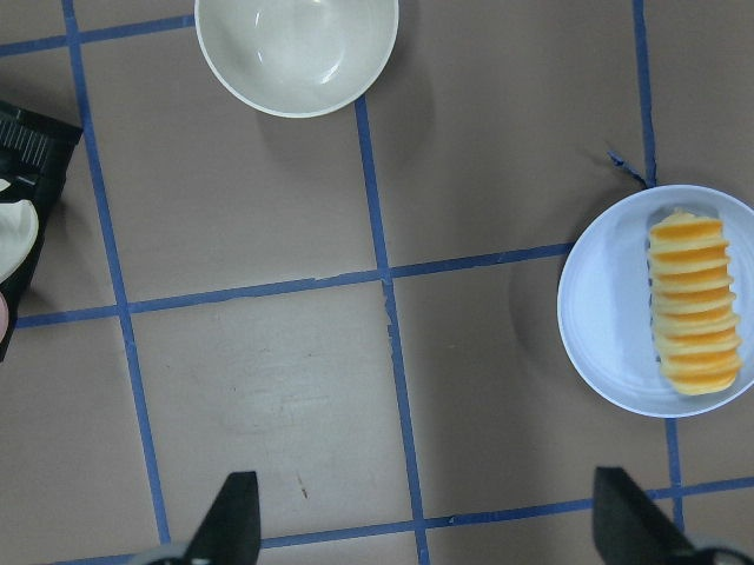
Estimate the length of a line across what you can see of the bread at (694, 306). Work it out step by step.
Physical size: about 15.1 cm
Endpoints: (689, 214), (700, 393)
Size in pixels = sqrt((700 - 689)^2 + (393 - 214)^2) = 179 px
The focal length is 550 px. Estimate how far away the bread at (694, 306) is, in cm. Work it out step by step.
Distance = focal length * physical size / size in pixels = 550 * 15.1 / 179 = 46.4 cm
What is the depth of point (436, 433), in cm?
50.4
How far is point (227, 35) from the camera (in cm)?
44.0
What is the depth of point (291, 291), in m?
0.492
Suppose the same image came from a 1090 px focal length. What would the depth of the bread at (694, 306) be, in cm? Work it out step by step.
Distance = focal length * physical size / size in pixels = 1090 * 15.1 / 179 = 91.9 cm
